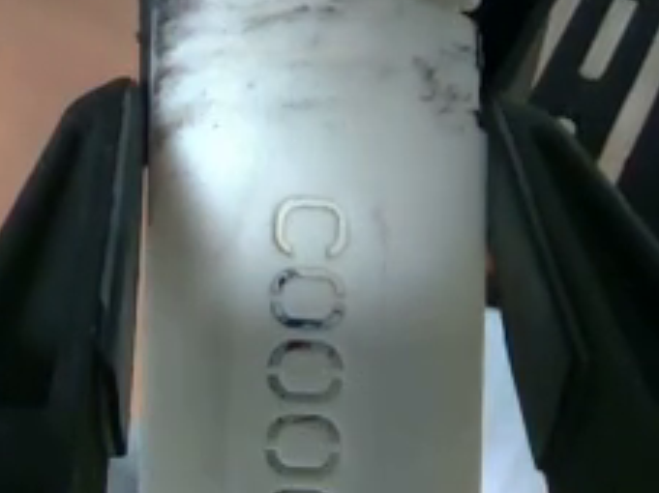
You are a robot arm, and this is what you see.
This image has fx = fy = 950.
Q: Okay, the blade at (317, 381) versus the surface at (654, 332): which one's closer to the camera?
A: surface at (654, 332)
